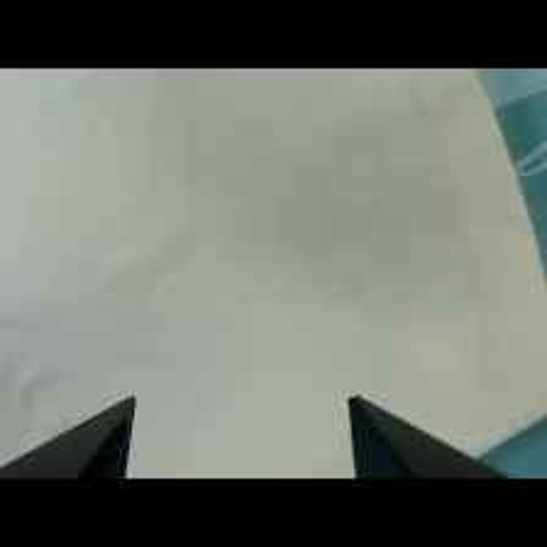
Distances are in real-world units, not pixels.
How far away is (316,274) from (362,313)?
27 mm

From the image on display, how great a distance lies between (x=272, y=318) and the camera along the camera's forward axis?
0.27m

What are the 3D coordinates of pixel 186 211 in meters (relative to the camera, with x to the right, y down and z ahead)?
(-0.026, -0.047, 0.282)

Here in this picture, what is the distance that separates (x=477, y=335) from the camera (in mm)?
210

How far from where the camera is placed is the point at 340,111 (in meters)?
0.22

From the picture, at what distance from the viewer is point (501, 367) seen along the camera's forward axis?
20.8 centimetres

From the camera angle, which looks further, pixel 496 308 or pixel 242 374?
pixel 242 374

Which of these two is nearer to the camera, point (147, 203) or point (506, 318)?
point (506, 318)

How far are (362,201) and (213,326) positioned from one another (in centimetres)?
10.3

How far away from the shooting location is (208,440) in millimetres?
310

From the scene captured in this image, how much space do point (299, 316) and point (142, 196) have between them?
0.357 ft

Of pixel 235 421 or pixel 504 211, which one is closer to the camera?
pixel 504 211

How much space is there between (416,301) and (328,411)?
6.9cm

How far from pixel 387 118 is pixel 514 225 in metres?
0.06

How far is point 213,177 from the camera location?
26.6 centimetres

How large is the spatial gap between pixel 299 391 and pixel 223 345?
47 millimetres

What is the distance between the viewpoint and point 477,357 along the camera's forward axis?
21.2 centimetres

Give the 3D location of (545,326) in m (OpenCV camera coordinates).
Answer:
(0.107, 0.008, 0.196)

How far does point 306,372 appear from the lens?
0.26 m

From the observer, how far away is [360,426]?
0.18 metres

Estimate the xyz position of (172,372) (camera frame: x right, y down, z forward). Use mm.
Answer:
(-37, 39, 316)
